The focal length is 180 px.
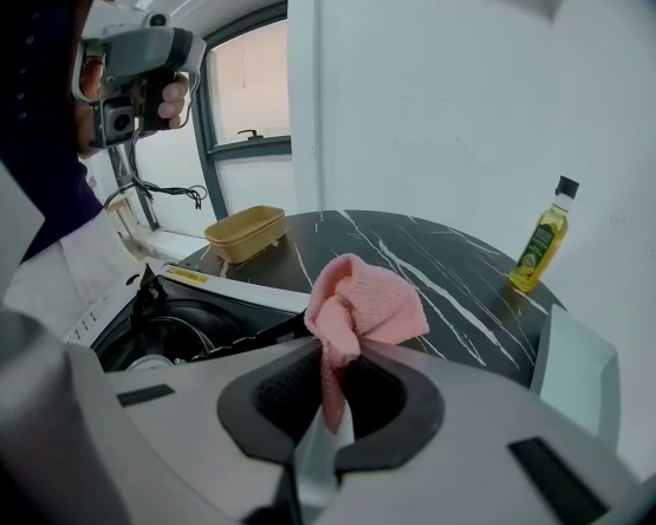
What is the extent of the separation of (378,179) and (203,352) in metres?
0.735

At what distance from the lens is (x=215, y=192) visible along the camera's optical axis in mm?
1238

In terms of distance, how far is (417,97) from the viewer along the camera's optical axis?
429mm

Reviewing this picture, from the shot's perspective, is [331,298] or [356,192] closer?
[331,298]

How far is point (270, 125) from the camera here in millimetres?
869

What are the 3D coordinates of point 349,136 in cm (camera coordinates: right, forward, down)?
(7.7, 59.1, -48.5)

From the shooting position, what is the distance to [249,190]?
45.75 inches

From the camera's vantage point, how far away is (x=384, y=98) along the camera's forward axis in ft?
1.537

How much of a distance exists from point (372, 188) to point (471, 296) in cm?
57.8

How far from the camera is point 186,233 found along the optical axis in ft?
5.763

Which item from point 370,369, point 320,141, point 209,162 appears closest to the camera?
point 370,369

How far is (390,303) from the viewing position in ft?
0.319

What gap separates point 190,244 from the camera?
1619 millimetres

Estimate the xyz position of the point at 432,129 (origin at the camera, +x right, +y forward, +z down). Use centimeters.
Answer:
(36.6, 47.7, -47.3)

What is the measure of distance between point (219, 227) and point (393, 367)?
418mm

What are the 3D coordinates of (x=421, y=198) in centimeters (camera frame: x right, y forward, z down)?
(37.4, 63.2, -25.8)

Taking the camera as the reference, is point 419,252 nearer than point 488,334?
No

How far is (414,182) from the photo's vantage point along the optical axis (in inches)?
23.99

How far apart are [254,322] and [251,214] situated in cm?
36.5

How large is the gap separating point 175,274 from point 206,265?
0.167 m

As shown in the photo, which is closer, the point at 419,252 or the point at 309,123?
the point at 419,252

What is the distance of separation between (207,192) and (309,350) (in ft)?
5.398

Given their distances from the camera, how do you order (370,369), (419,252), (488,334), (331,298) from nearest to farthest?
1. (370,369)
2. (331,298)
3. (488,334)
4. (419,252)
